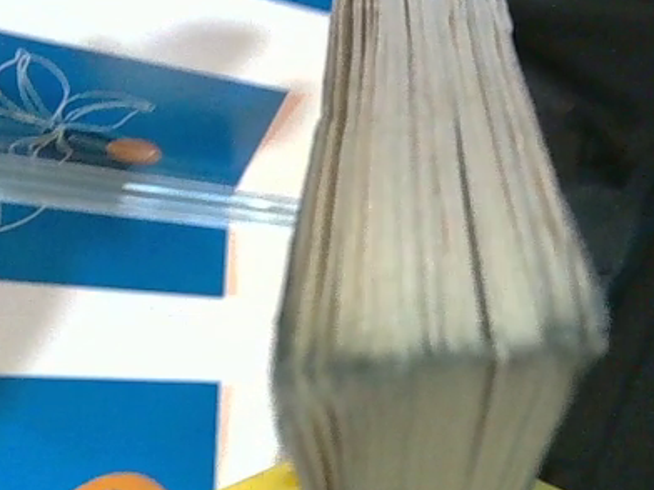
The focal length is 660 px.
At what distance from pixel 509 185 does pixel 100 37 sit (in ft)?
1.97

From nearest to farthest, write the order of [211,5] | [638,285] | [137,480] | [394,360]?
[394,360]
[638,285]
[211,5]
[137,480]

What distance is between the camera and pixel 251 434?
0.83m

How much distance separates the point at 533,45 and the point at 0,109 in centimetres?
57.4

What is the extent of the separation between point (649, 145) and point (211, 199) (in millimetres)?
674

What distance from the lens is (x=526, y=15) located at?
353mm

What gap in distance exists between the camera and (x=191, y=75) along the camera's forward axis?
2.113 ft

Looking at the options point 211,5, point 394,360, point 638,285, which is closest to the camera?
point 394,360

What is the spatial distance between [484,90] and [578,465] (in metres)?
0.32

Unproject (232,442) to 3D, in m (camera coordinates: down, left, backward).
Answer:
(0.243, 0.114, -0.817)

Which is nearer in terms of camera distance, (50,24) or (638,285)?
(638,285)

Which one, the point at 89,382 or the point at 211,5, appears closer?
the point at 211,5

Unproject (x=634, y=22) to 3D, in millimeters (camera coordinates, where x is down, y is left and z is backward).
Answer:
(-102, -141, -289)

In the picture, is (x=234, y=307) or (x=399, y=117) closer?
(x=399, y=117)

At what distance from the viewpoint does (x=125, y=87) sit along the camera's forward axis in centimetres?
66.5

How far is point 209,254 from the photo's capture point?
0.88m

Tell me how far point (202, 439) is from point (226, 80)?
0.43 metres

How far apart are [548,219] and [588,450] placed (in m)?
0.31

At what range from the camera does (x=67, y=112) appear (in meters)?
0.71

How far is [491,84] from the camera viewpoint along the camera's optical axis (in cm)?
6.4

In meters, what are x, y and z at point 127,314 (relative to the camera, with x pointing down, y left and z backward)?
(0.085, 0.241, -0.824)

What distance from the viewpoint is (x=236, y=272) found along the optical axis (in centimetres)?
88.7

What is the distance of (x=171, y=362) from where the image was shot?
0.82 metres
